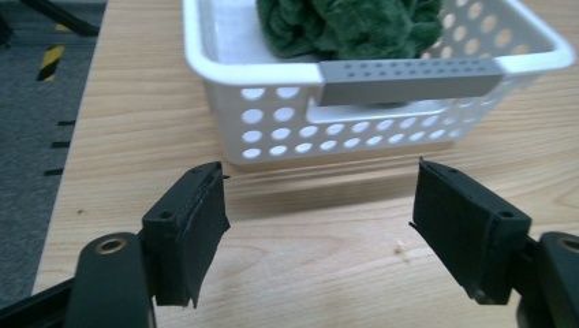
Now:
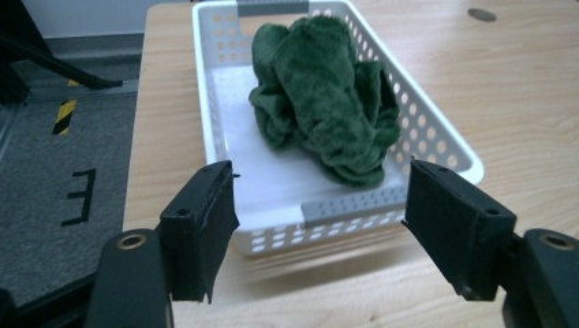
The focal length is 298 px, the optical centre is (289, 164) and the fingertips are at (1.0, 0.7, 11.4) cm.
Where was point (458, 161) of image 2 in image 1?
[530, 49]
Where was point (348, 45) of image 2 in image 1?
out of view
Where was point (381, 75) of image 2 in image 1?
out of view
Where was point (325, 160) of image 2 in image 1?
[345, 52]
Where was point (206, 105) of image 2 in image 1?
out of view
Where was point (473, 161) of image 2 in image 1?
[556, 44]
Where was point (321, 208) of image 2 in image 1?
[348, 69]
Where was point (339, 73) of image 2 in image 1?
out of view
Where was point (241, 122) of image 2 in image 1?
[240, 21]
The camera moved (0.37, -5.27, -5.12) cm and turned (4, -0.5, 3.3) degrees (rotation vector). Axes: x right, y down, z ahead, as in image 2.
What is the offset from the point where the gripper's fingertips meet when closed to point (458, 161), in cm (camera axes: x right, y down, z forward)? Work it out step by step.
Same point in image 1: (530, 49)
Lens distortion: small
Corrected for the turn = (530, 49) rotated by (-4, 0.5, -3.3) degrees = (522, 58)
Disparity in y = 58 − 161 = -103 px
Pixels from centre = 58 − 164 = -106 px
Depth = (focal length × move down − pixels from centre × move ahead) ÷ disparity = (298 × (-5.27) − (-106) × (-5.12)) ÷ (-103) = (-1570.46 − 542.72) ÷ (-103) = -2113.18 ÷ (-103) = 20.5 cm
Right of the camera = (x − centre x) × depth ÷ focal length = (458 − 289) × 20.5 ÷ 298 = 11.6 cm
Down from the camera = (y − centre y) × depth ÷ focal length = (161 − 164) × 20.5 ÷ 298 = -0.2 cm
From the fingertips = (right, down, depth) − fingertips = (11.6, -0.2, 20.5) − (1.0, 0.7, 11.4) = (10.6, -0.9, 9.1) cm
Between the fingers? no
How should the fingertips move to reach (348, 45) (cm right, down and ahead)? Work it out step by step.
Same point in image 1: out of view, so can't triangulate
Depth by eye ≈ 23.9 cm
Right of the camera = (x − centre x) × depth ÷ focal length = (348 − 289) × 23.9 ÷ 298 = 4.7 cm
Down from the camera = (y − centre y) × depth ÷ focal length = (45 − 164) × 23.9 ÷ 298 = -9.5 cm
From the fingertips = (right, down, depth) − fingertips = (4.7, -9.5, 23.9) − (1.0, 0.7, 11.4) = (3.7, -10.2, 12.5) cm
Between the fingers? no
